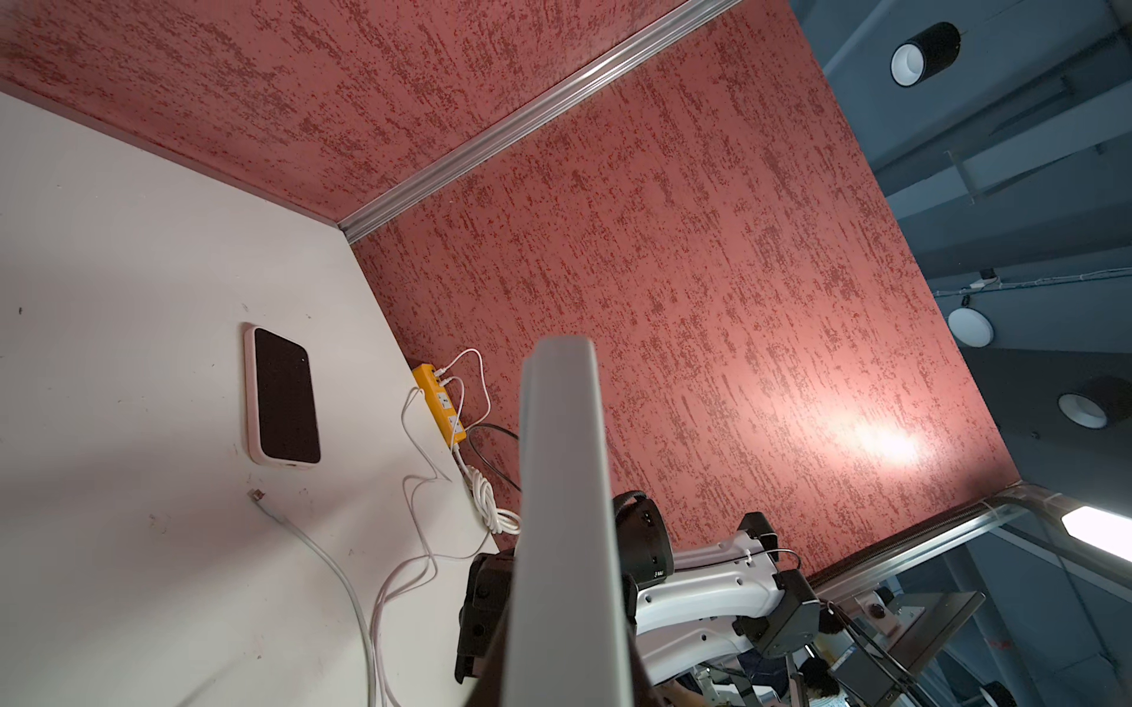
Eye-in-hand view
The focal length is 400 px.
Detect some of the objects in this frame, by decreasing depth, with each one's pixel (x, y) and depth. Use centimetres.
- yellow power strip: [444, 411], 76.8 cm
- white cable: [411, 484], 59.2 cm
- smartphone: [282, 428], 40.6 cm

